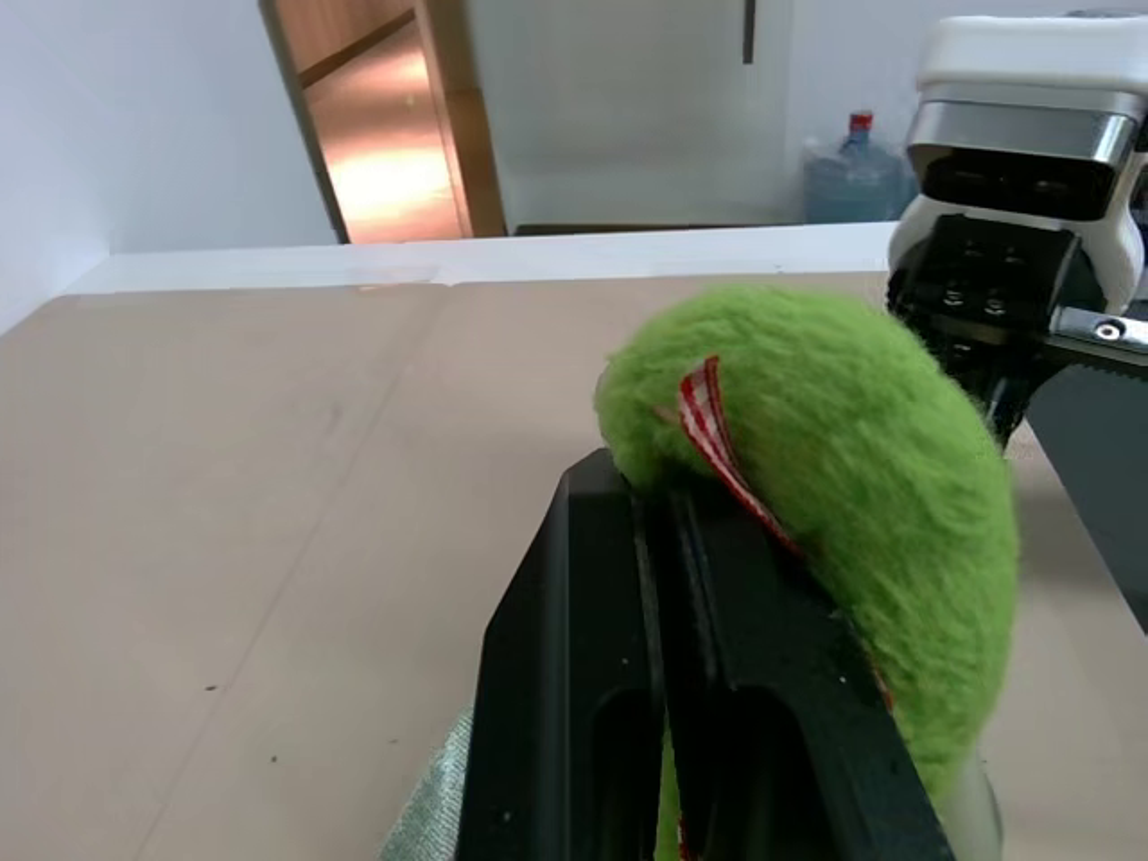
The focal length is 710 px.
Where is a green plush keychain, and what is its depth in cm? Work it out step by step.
Location: (842, 483)
Endpoints: (675, 307), (1009, 655)
Span in the image = sqrt((1009 - 675)^2 + (655 - 307)^2) = 482 px
True span: about 5.0 cm
Distance = focal length * true span / span in the image = 710 * 5.0 / 482 = 7.4 cm
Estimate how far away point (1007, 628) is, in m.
0.071
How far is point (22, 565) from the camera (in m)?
0.375
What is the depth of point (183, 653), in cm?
32.2
